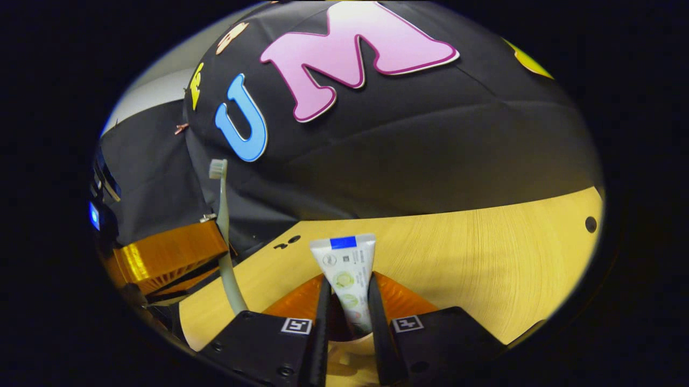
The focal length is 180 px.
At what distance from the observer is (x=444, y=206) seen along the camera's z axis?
1.096 ft

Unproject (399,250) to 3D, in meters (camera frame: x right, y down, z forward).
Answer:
(0.104, 0.115, 0.310)

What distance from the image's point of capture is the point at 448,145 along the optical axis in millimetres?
248

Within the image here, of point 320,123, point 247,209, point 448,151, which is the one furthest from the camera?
point 247,209

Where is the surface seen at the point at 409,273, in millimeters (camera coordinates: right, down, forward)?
(104, 138, 241)

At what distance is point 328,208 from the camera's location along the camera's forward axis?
550 mm

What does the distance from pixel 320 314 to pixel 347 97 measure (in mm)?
348

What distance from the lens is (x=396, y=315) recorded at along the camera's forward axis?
0.068 metres

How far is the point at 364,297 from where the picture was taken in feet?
0.322

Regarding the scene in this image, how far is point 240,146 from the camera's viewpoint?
530 mm

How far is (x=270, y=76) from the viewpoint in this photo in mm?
298

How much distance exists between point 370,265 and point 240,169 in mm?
729

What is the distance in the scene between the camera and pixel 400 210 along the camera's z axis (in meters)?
0.409

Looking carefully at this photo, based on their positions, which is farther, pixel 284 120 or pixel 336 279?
pixel 284 120

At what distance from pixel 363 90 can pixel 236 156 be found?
1.906 ft

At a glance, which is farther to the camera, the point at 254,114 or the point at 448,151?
the point at 254,114

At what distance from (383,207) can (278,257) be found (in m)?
0.379
